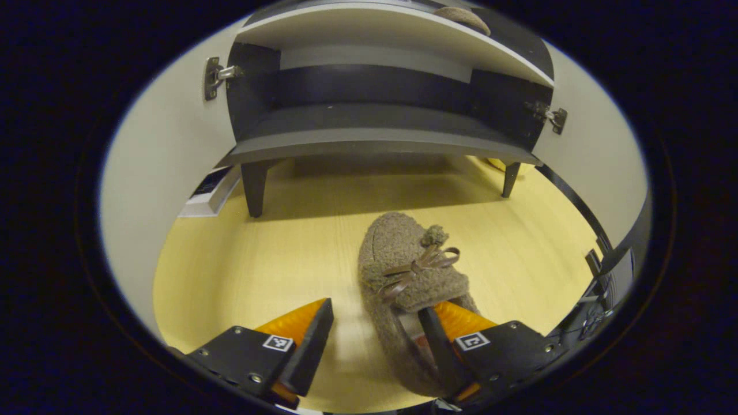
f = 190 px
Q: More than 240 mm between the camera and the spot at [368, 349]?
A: No.
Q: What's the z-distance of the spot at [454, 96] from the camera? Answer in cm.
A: Roughly 35.9 cm.
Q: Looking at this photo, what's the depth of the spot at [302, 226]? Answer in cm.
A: Roughly 24.4 cm.
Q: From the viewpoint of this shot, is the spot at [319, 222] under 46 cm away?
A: Yes.
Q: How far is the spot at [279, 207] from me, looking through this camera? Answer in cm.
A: Roughly 26.8 cm.
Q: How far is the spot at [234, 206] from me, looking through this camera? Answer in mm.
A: Roughly 260 mm.
